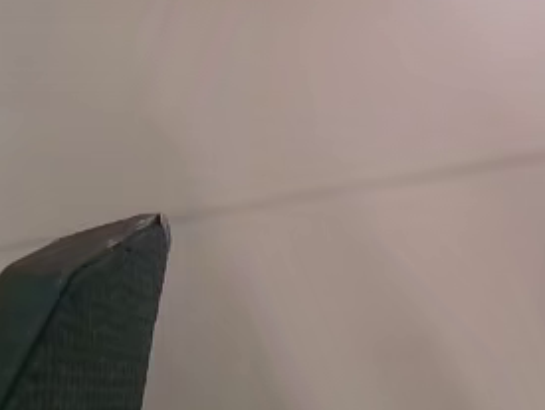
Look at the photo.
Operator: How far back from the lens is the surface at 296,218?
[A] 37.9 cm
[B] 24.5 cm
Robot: B
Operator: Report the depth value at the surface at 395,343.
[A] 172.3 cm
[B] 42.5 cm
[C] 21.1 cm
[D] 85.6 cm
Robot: C
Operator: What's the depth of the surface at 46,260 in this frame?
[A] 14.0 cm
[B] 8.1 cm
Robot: B
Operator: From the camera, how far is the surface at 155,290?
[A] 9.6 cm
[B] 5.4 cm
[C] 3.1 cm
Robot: A
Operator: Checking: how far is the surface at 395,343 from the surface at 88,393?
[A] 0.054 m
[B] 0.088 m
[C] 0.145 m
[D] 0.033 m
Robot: C
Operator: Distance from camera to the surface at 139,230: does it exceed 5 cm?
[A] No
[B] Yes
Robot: B
